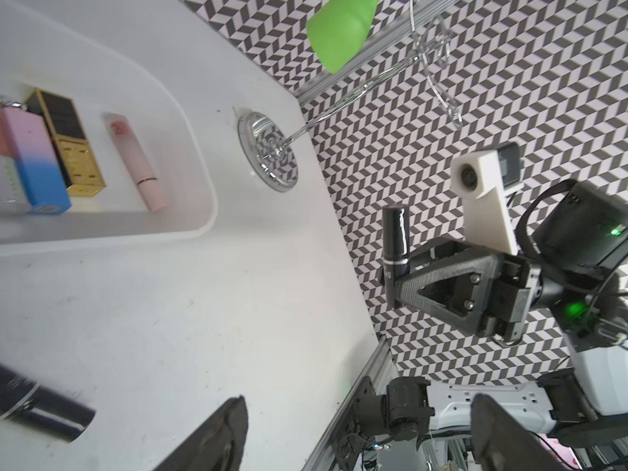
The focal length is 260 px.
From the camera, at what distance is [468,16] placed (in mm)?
643

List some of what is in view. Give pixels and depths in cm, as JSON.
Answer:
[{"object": "glossy black lipstick", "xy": [395, 240], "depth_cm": 18.5}]

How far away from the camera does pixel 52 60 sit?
25.9 cm

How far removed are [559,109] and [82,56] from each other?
0.827m

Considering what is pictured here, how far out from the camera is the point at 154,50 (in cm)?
41.6

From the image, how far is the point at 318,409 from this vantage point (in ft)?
1.388

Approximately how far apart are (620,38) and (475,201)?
27.27 inches

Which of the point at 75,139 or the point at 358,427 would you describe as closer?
the point at 75,139

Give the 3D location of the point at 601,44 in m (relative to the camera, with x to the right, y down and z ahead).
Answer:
(0.622, -0.391, 0.521)

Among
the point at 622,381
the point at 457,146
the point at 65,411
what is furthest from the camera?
the point at 457,146

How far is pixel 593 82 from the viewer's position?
52.8 cm

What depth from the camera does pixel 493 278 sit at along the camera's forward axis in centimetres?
18.7

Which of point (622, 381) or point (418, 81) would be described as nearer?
point (622, 381)

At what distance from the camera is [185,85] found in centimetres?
44.3

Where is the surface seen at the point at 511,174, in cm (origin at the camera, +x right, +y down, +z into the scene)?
(15.9, -4.6, 19.6)

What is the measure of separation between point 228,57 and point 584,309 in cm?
68.0

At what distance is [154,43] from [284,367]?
1.563 ft

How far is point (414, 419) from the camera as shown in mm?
386
